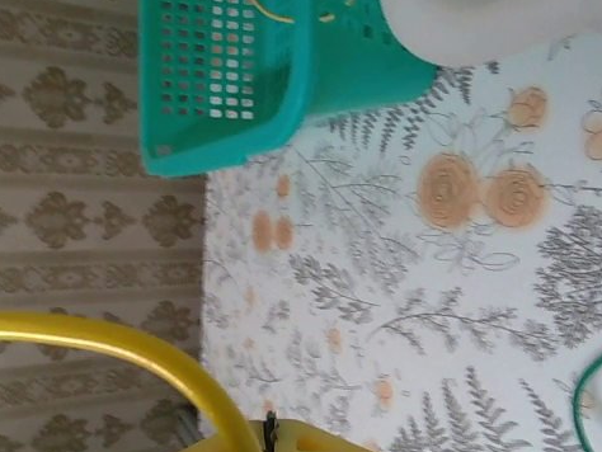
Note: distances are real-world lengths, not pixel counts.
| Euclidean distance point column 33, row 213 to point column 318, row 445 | 0.571 m |
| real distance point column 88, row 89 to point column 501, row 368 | 0.530 m |
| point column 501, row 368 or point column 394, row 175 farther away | point column 394, row 175 |
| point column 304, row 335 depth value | 0.392 m |
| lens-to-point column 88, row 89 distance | 0.571 m |
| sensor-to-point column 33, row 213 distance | 0.554 m |
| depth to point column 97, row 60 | 0.573 m |
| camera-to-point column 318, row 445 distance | 0.078 m |
